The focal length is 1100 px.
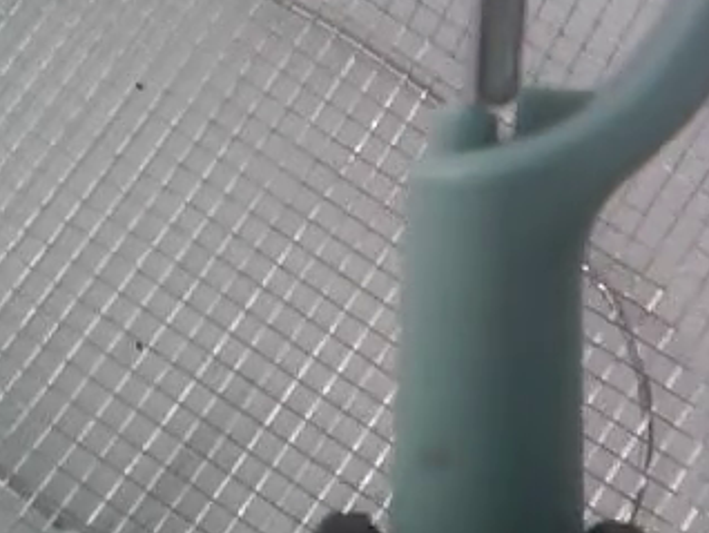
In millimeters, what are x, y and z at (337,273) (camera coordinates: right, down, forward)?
(-4, 2, 254)

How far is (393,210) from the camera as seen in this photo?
256mm

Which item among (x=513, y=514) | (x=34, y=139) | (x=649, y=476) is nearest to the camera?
(x=513, y=514)

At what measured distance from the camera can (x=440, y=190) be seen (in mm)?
105

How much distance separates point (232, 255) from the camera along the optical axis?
10.14 inches

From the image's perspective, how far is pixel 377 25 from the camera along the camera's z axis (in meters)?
0.264

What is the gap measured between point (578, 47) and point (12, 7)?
13.3 cm

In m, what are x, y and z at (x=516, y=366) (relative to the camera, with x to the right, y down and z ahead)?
(0.015, 0.009, 0.102)

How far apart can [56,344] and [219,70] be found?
0.073m

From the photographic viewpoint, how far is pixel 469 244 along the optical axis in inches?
4.05

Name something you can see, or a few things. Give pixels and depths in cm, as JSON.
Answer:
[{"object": "peeler", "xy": [496, 496], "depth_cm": 10.0}]

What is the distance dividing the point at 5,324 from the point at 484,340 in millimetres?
180

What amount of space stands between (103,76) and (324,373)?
8.7 cm

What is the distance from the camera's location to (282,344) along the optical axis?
0.252 meters

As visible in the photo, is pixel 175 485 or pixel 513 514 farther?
pixel 175 485

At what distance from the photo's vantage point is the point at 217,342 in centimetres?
25.4

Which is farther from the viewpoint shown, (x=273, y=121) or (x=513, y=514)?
(x=273, y=121)

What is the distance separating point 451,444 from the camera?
0.333 ft
